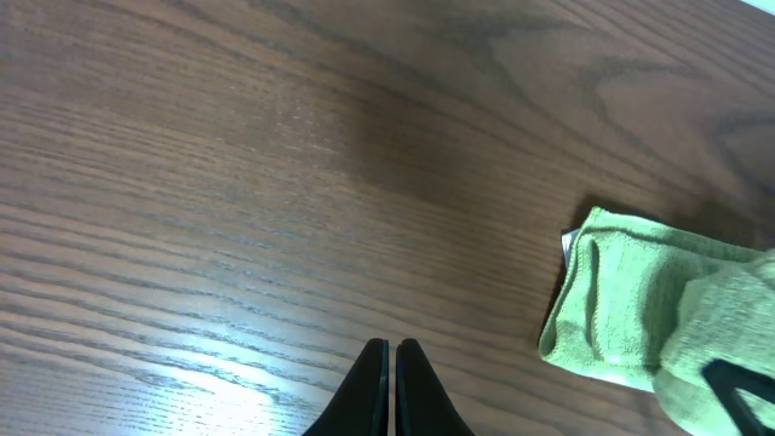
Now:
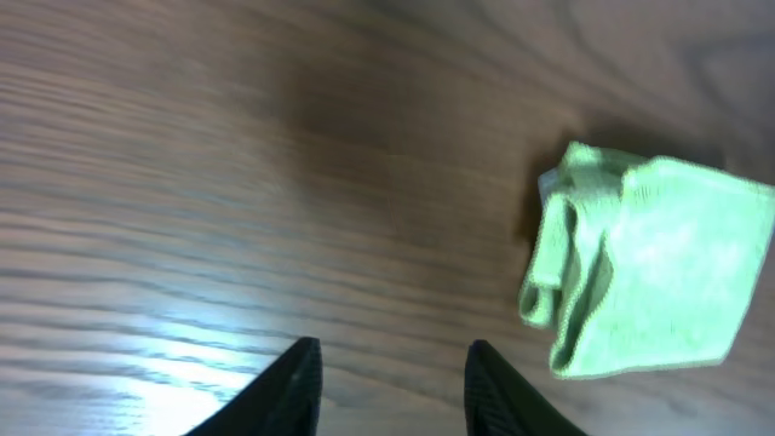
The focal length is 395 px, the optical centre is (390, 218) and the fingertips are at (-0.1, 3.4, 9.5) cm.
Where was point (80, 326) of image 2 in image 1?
[177, 328]
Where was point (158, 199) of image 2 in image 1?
[246, 232]
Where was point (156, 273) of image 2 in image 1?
[239, 291]
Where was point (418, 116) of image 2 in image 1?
[460, 176]
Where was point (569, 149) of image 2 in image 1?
[591, 214]
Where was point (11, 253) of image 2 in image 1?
[136, 266]
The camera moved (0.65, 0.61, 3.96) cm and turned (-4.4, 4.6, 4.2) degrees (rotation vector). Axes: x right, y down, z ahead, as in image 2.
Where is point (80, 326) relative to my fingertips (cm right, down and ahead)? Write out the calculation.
Match in image 1: (177, 328)
Lens distortion: small
With the camera's turn undone = (177, 328) rotated by (4.4, -4.6, -4.2) degrees = (147, 317)
Disparity in x = 147 - 80 = 67 px
Pixels from centre = 147 - 390 = -243 px
Depth = (focal length * move right - pixels from centre * move ahead) / disparity = (395 * 0.65 - (-243) * 3.96) / 67 = (256.75 - (-962.28)) / 67 = 1219.03 / 67 = 18.2 cm
Right of the camera ~ -14.5 cm
Down from the camera ~ 5.0 cm
From the fingertips = (right, down, depth) - fingertips = (-14.5, 5.0, 18.2) - (-0.1, 3.4, 9.5) = (-14.4, 1.6, 8.7) cm
Between the fingers? no
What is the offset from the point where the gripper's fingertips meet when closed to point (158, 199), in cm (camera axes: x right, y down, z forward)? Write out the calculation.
Match in image 1: (246, 232)
Lens distortion: small
With the camera's turn undone = (246, 232) rotated by (4.4, -4.6, -4.2) degrees = (209, 214)
Disparity in x = 209 - 158 = 51 px
Pixels from centre = 209 - 390 = -181 px
Depth = (focal length * move right - pixels from centre * move ahead) / disparity = (395 * 0.65 - (-181) * 3.96) / 51 = (256.75 - (-716.76)) / 51 = 973.51 / 51 = 19.1 cm
Right of the camera = (x - centre x) * depth / focal length = (158 - 390) * 19.1 / 395 = -11.2 cm
Down from the camera = (y - centre y) * depth / focal length = (199 - 218) * 19.1 / 395 = -0.9 cm
From the fingertips = (right, down, depth) - fingertips = (-11.2, -0.9, 19.1) - (-0.1, 3.4, 9.5) = (-11.1, -4.3, 9.6) cm
Between the fingers? no
